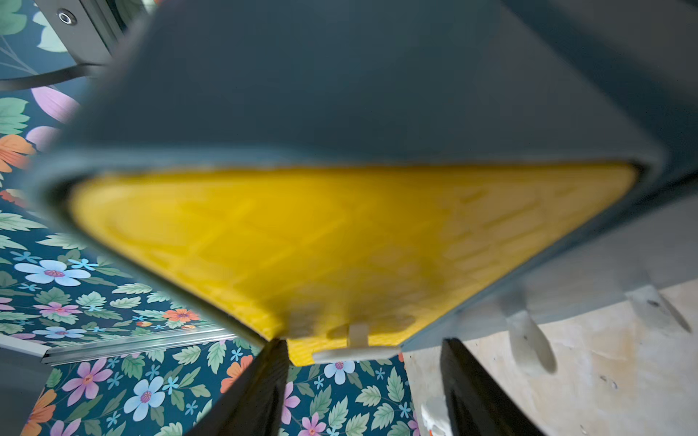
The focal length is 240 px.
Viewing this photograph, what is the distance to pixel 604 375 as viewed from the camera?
18.0 cm

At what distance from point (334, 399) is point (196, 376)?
39.1 centimetres

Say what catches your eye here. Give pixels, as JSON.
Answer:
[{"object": "drawer", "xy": [340, 245]}]

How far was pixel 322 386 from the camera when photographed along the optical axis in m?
0.703

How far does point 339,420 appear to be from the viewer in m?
0.660

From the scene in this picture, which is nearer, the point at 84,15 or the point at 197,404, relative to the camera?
the point at 84,15

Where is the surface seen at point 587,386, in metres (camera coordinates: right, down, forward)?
(0.179, 0.129, 0.191)

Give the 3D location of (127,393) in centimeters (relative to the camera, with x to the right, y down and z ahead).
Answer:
(-61.8, 44.8, 64.5)

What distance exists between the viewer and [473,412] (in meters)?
0.071

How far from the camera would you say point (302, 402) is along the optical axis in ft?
2.211

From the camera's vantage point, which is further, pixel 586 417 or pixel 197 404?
pixel 197 404

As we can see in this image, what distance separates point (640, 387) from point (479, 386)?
0.186 m

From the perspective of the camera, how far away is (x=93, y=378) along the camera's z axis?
0.658 m

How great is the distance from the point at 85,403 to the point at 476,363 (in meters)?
1.013

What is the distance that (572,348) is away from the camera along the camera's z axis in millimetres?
202

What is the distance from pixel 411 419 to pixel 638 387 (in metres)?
0.672

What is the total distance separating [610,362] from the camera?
0.175 metres

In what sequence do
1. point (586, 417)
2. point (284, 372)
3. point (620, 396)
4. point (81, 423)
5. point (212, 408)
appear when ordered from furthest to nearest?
1. point (81, 423)
2. point (586, 417)
3. point (620, 396)
4. point (284, 372)
5. point (212, 408)
